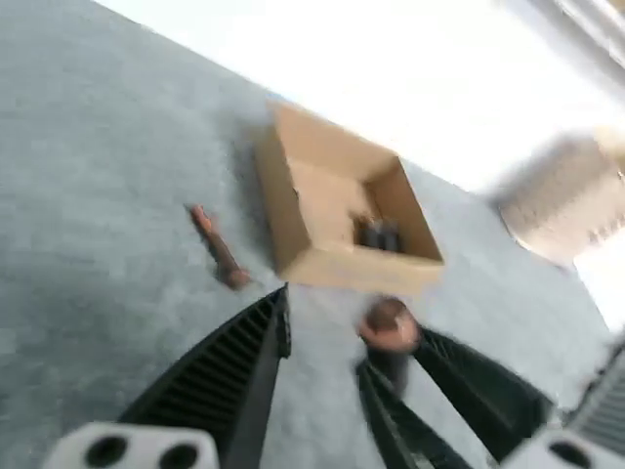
How much distance separates the camera from the surface at <576, 108>? Report lengths in inches. No need to be exact.
24
Depth comparison between the surface at <371, 158> and the surface at <596, 340>: which is farther?
surface at <596, 340>
Depth estimate for the surface at <387, 21>, please. Report lengths in inches. No need to be exact.
19
In this picture, how far from the camera is the surface at <35, 123>? Report lengths in inches. No need to be exact.
11
Is the surface at <207, 79> farther from the camera than the surface at <149, 294>, or is it the other way around?
surface at <207, 79>
How distant is the surface at <371, 158> from the surface at <387, 21>? Report lengths in inches. No need to be exact.
6
